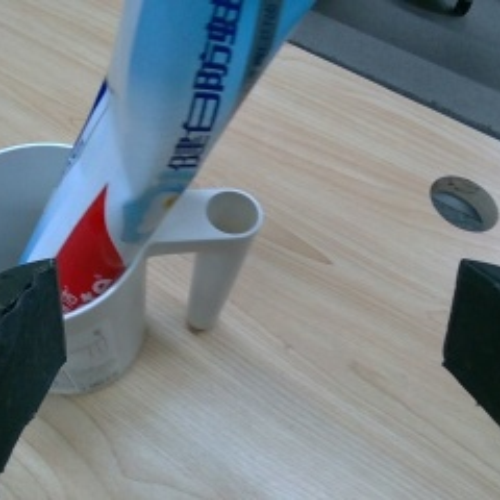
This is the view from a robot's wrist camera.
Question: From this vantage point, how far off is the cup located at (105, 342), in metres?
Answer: 0.171 m

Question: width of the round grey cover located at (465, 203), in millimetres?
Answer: 49 mm

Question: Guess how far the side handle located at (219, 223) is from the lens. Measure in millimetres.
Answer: 173 mm

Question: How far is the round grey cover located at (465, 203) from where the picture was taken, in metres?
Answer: 0.335 m

